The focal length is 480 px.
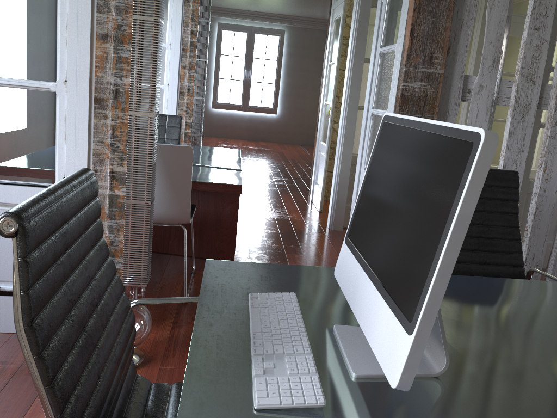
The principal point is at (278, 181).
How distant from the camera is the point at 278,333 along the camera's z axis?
1.00 m

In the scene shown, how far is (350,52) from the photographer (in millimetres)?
4305

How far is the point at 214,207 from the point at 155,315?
1.01 m

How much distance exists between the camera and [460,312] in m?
1.23

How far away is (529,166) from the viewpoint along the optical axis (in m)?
3.86

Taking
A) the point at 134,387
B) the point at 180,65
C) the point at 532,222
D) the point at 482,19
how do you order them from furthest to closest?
the point at 180,65
the point at 482,19
the point at 532,222
the point at 134,387

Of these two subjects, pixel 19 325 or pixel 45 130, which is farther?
pixel 45 130

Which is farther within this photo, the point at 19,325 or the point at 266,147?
the point at 266,147

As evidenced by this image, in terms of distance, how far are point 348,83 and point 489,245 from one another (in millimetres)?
2714

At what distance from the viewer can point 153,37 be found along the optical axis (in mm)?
2037

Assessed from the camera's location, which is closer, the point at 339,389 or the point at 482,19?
the point at 339,389

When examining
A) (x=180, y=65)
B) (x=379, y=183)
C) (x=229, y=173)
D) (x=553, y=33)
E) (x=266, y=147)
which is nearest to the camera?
(x=379, y=183)

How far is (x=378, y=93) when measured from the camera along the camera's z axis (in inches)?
135

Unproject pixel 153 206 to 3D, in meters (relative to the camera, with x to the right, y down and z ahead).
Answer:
(-0.59, 0.11, 2.25)

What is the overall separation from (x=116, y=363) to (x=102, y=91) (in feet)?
4.49

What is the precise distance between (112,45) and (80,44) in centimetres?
14

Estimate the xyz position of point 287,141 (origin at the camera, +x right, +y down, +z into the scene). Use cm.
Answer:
(22, -101, 1196)

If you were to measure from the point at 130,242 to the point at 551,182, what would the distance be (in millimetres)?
1990

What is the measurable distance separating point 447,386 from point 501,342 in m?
0.28

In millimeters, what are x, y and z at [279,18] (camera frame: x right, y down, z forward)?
(32, -3832, 11272)

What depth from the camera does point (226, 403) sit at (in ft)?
2.58

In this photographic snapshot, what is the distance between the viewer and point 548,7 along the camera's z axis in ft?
6.95

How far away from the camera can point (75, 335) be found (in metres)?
0.88
